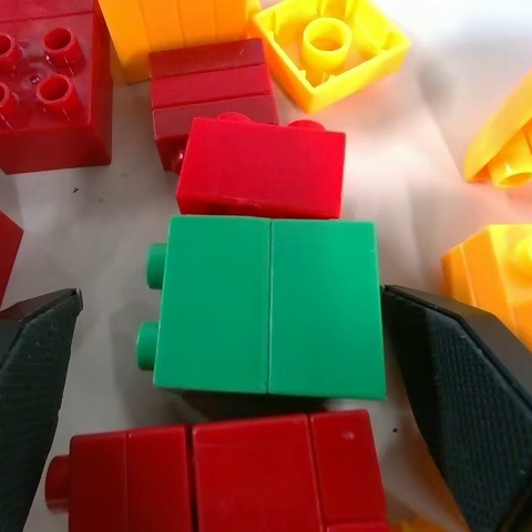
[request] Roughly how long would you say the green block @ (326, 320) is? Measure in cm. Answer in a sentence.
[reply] At full length, the green block @ (326, 320) measures close to 3.3 centimeters.
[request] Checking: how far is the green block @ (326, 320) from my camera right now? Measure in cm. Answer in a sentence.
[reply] From the lens, the green block @ (326, 320) is about 7.8 centimeters away.
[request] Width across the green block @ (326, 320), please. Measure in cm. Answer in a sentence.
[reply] The breadth of the green block @ (326, 320) is about 1.9 centimeters.
